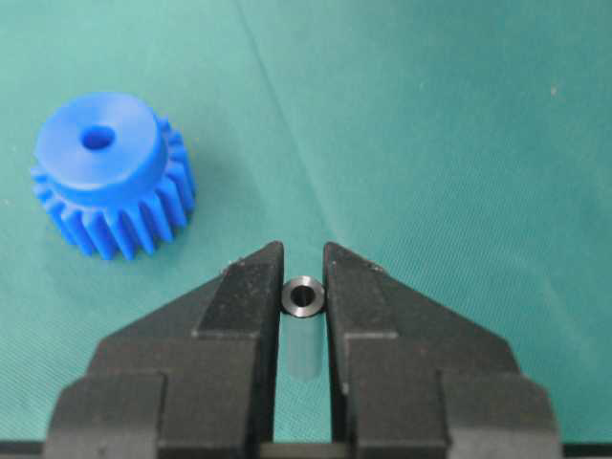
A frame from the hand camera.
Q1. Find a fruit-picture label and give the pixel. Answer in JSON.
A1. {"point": null}

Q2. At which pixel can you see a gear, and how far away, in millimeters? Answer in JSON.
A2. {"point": [111, 173], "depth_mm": 241}

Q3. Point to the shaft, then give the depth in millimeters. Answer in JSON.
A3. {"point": [303, 297], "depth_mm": 145}

